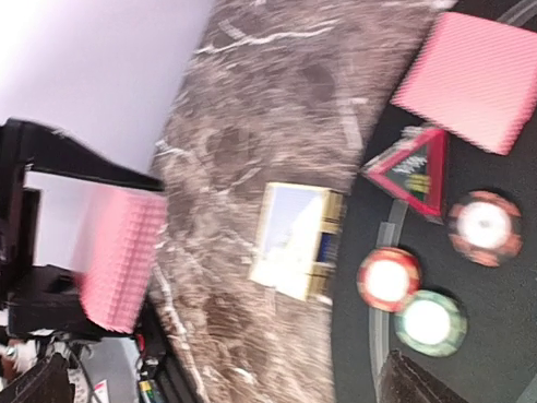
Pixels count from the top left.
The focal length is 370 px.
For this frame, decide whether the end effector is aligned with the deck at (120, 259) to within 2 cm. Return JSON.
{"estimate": false}
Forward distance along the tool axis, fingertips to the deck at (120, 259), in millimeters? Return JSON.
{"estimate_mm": 64}
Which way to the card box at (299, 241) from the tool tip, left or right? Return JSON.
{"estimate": "right"}
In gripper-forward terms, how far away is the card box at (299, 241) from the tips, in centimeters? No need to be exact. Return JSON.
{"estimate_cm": 19}
